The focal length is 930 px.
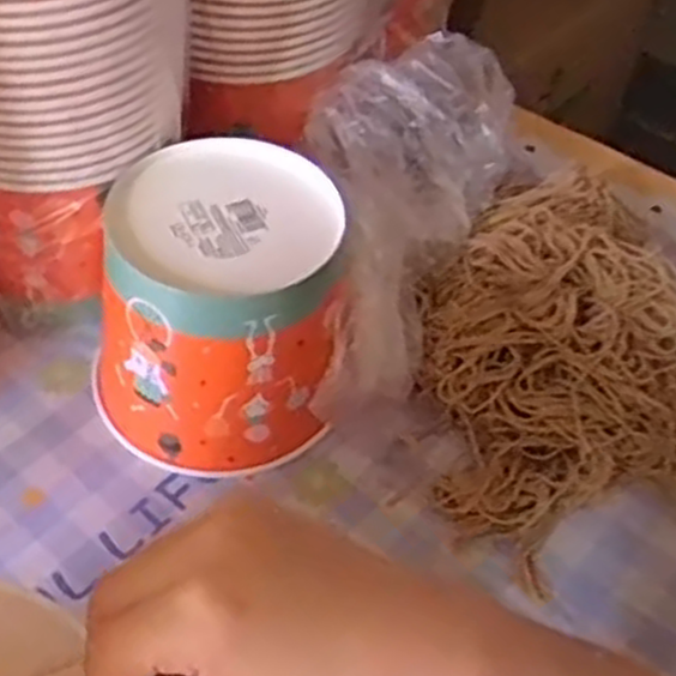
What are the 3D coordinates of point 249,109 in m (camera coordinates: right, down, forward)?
(-0.059, -0.153, 0.617)

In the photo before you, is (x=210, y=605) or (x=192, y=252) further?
(x=192, y=252)

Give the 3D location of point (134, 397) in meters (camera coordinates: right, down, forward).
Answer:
(-0.117, 0.034, 0.528)

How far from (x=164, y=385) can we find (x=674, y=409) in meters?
0.31

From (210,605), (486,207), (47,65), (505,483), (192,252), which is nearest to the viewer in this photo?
(210,605)

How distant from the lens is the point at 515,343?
1.913 ft

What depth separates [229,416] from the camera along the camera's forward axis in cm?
52.0

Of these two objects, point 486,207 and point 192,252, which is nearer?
point 192,252

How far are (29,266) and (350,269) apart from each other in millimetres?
204

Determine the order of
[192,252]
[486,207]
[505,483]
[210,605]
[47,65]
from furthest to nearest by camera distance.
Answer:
[486,207] > [505,483] > [192,252] > [47,65] > [210,605]

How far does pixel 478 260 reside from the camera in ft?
1.97

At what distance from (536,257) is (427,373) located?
10.1 centimetres

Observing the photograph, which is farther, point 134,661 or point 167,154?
point 167,154

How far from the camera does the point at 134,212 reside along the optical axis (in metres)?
0.51

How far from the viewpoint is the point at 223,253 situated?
495mm

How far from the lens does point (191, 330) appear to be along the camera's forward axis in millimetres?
473

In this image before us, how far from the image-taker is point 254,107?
0.62 meters

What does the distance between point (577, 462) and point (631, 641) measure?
0.323 ft

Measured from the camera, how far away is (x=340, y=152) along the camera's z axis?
63.4cm

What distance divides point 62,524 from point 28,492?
32 millimetres

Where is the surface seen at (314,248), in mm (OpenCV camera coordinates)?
(-13, -47, 493)

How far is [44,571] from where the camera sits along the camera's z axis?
1.627 feet

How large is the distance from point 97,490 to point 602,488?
0.29 meters
